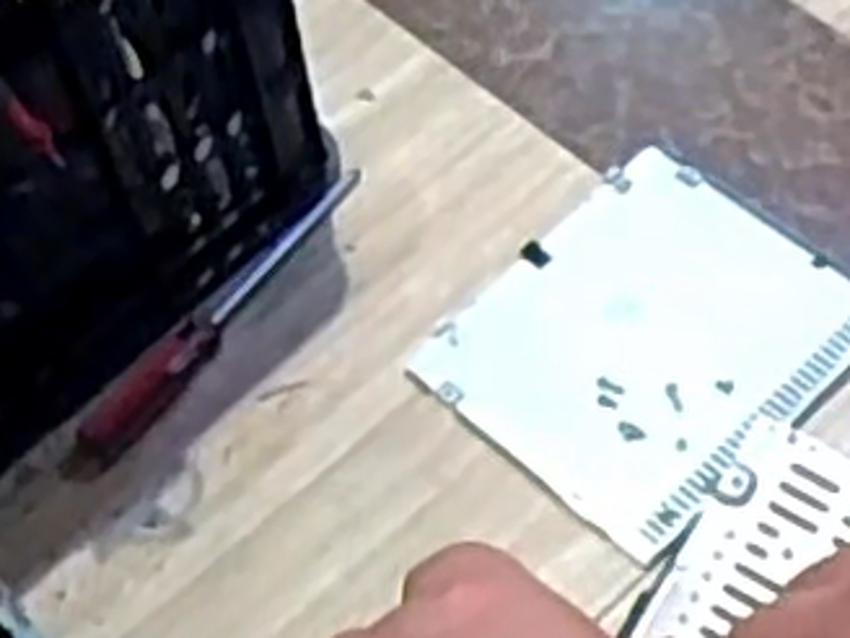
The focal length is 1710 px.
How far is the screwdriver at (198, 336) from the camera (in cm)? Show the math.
Edges: (357, 172), (67, 474)
True size across the line of sight ~ 20.1 cm
Size in pixels = sqrt((357 - 67)**2 + (474 - 172)**2) = 419 px
Depth = focal length * true size / size in pixels = 1710 * 20.1 / 419 = 82.0 cm
